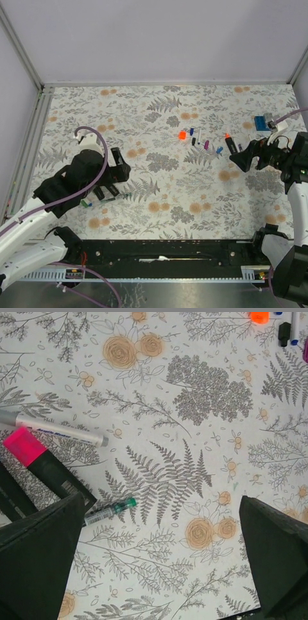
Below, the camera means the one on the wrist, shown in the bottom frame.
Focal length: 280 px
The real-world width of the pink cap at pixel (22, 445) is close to 3.3 centimetres.
